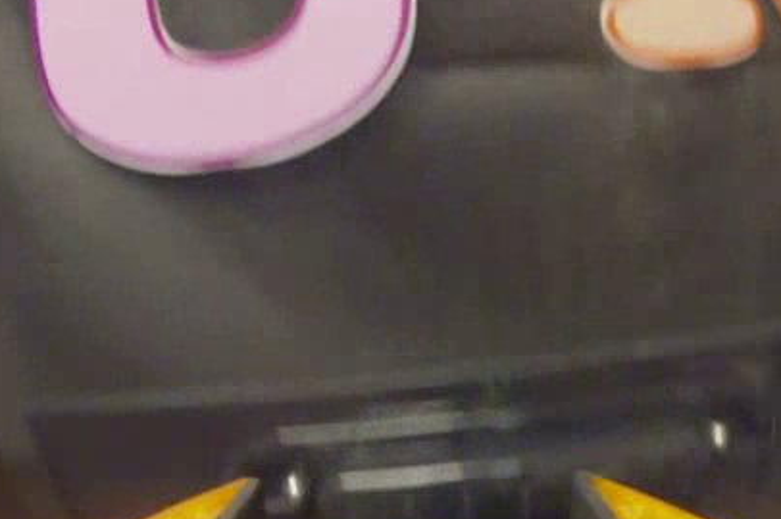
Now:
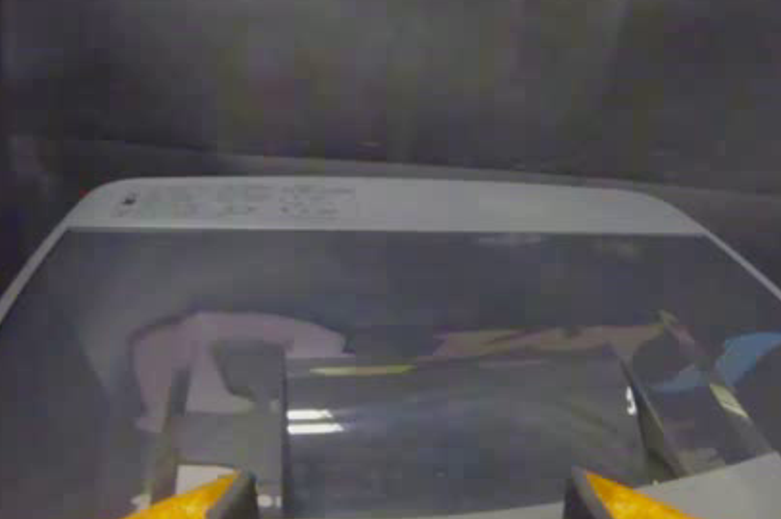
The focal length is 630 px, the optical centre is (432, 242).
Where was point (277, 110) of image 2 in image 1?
hidden
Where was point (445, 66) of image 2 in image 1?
hidden
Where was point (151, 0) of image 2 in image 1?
[220, 402]
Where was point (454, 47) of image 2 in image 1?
hidden
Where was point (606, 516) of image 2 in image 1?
on the gripper
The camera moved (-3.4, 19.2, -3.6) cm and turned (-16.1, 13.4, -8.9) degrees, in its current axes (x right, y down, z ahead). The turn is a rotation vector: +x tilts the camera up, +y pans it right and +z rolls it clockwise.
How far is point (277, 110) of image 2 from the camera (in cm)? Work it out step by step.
Same point in image 1: hidden, so can't triangulate
Estimated depth ≈ 46.9 cm
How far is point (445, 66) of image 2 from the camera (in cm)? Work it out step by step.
Same point in image 1: hidden, so can't triangulate
Estimated depth ≈ 47.3 cm
